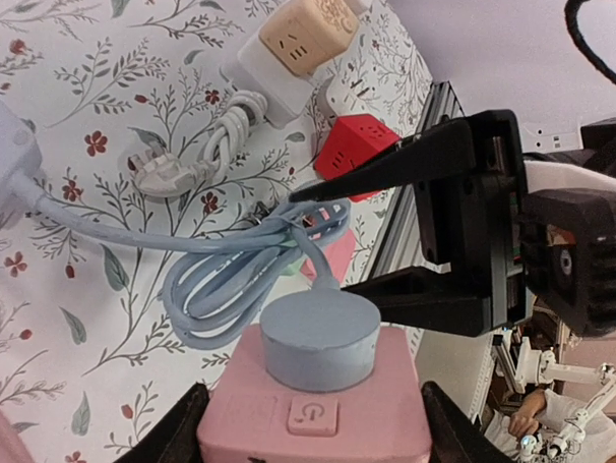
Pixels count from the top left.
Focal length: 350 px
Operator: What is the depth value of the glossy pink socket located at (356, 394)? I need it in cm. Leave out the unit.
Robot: 8.6
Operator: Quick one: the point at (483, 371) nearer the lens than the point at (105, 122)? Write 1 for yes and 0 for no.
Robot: 0
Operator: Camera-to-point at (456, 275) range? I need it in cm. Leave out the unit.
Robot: 15.7
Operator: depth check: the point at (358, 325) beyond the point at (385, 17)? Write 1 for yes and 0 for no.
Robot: 0
